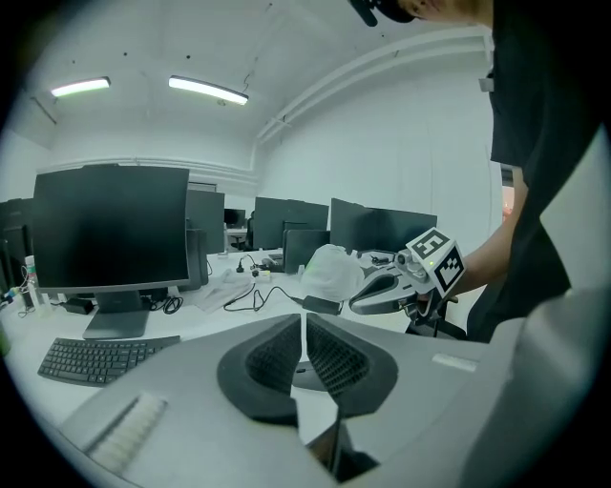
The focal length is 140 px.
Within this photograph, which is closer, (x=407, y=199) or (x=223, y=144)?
(x=407, y=199)

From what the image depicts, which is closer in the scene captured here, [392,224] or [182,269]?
[182,269]

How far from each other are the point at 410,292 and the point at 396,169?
1.482m

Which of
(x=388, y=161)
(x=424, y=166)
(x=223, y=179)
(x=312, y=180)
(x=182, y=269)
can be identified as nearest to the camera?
(x=182, y=269)

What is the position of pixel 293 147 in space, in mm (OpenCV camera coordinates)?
(-221, -1845, 2438)

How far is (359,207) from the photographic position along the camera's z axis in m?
0.895

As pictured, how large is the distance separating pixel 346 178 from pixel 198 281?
5.786ft

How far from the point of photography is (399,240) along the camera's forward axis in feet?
3.432

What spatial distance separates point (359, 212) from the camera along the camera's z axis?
90.0 cm

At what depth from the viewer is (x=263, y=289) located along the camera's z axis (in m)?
0.607

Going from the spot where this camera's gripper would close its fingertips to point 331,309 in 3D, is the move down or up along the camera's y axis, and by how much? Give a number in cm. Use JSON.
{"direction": "down", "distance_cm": 17.5}

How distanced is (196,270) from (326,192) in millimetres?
1774

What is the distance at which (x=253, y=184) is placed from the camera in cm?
343.4

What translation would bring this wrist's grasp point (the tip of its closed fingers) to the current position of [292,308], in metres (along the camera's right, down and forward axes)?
(-0.053, 0.181, 0.380)

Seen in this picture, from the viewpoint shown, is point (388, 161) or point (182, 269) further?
point (388, 161)

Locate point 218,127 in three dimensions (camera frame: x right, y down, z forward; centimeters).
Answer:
(-185.1, -248.8, 228.1)

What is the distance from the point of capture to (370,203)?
142.3cm

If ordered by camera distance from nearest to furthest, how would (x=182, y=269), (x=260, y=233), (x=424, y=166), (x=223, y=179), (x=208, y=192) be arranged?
(x=182, y=269) → (x=208, y=192) → (x=260, y=233) → (x=424, y=166) → (x=223, y=179)

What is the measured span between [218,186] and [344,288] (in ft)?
12.159

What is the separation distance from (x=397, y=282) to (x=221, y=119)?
3891 millimetres

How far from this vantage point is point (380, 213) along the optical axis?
3.541ft

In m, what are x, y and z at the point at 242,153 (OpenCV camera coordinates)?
(-1.400, -1.998, 2.739)

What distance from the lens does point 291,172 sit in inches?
97.81

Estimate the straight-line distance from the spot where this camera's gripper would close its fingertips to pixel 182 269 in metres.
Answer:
0.408

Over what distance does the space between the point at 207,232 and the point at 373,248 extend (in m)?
1.144

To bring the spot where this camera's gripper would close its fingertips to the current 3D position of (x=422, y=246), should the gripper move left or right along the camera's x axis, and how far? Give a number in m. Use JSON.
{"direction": "right", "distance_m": 0.183}

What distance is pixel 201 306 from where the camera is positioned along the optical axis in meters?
0.410
